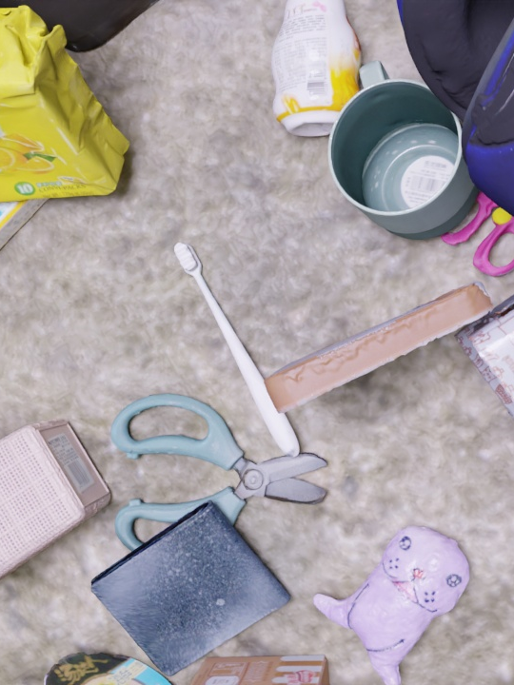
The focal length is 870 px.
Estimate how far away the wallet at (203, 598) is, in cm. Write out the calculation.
Endpoints: (127, 632), (253, 549)
Physical size: about 11.2 cm
Size in the image = sqrt((253 - 127)^2 + (632 - 549)^2) = 151 px
Depth = focal length * physical size / size in the image = 870 * 11.2 / 151 = 64.5 cm
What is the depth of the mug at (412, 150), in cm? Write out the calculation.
Endpoints: (336, 121), (477, 195)
Physical size: about 10.5 cm
Size in the image = sqrt((477 - 336)^2 + (195 - 121)^2) = 159 px
Depth = focal length * physical size / size in the image = 870 * 10.5 / 159 = 57.5 cm
